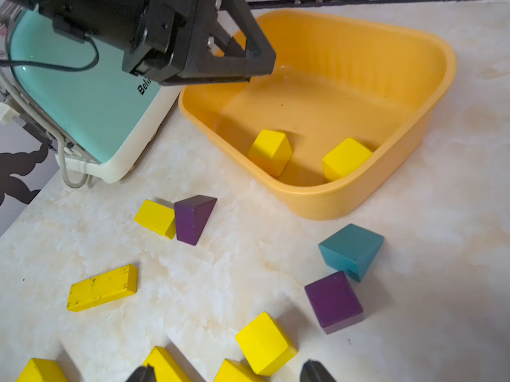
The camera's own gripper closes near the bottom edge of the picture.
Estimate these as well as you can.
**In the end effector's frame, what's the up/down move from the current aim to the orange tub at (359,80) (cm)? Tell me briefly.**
9.0 cm up in the tool frame.

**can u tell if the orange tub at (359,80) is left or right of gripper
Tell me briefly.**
right

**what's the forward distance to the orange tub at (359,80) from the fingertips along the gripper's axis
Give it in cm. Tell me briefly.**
Roughly 24.8 cm.

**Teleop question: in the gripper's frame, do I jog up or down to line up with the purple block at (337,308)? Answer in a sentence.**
Go down.

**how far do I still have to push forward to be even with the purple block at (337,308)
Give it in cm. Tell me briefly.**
About 7.8 cm, forward only.

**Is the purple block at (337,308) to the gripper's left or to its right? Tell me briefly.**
right

